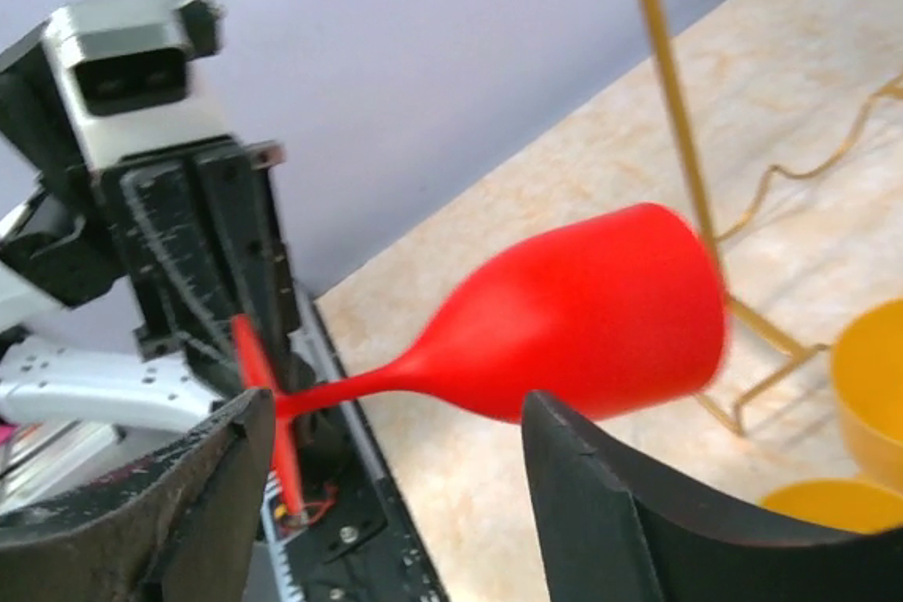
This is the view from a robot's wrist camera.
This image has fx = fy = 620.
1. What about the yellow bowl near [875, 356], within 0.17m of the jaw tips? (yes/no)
no
